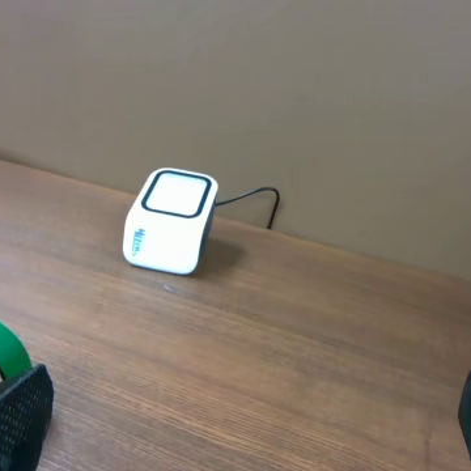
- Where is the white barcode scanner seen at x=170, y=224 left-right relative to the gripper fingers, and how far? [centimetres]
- Left: 9.9 cm.
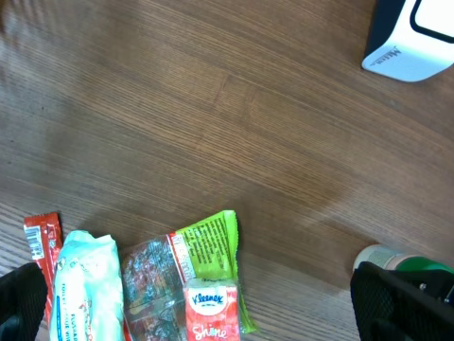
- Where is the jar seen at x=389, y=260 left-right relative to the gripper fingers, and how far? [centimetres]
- Right: 21.2 cm.
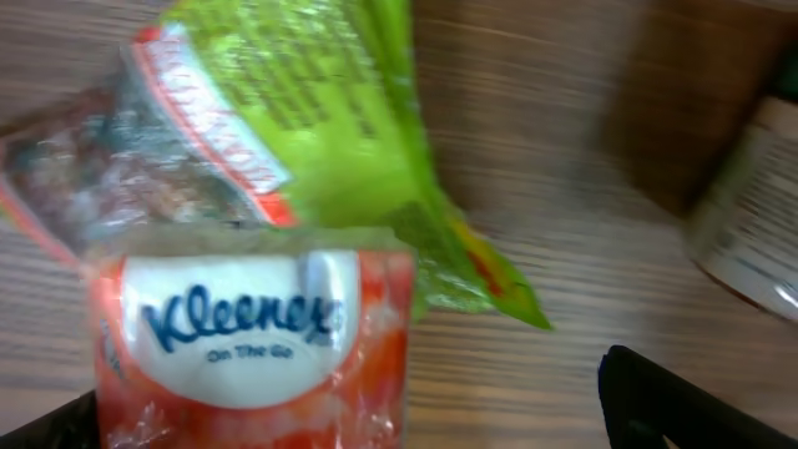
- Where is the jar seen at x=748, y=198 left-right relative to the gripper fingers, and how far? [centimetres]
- Right: 10.9 cm.
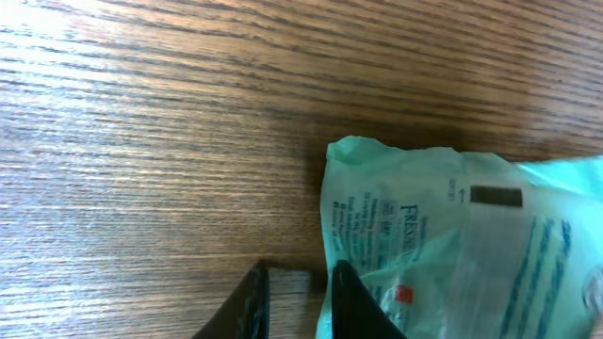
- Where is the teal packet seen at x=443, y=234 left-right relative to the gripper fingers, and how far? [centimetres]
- Right: 4.3 cm.
